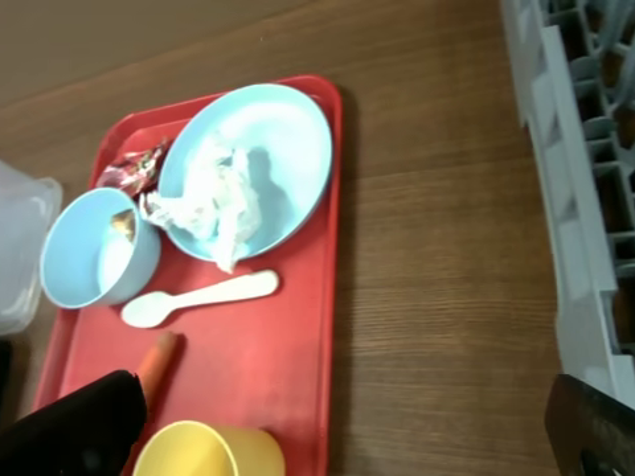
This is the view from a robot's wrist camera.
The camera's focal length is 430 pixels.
Q: Which direction, right or left, do you sweep the candy wrapper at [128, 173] to get it closer to the gripper, as the camera sees it?
A: right
Q: Gripper's trailing side when heading for the candy wrapper, camera view: right or left?
A: right
